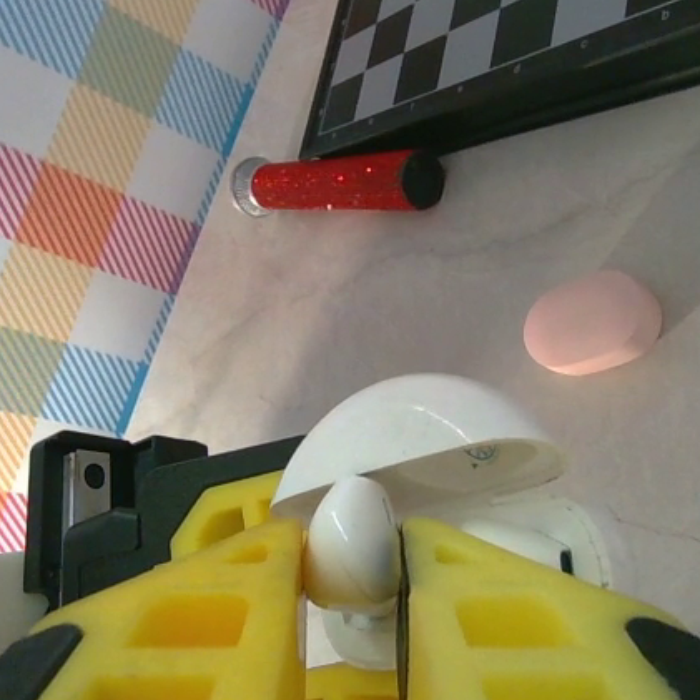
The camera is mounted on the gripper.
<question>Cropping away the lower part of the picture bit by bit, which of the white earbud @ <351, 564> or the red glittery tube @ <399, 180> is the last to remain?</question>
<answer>the red glittery tube</answer>
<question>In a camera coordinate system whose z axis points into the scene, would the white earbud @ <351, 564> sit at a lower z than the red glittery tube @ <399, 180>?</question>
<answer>yes</answer>
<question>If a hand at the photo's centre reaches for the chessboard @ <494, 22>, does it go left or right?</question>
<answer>right</answer>
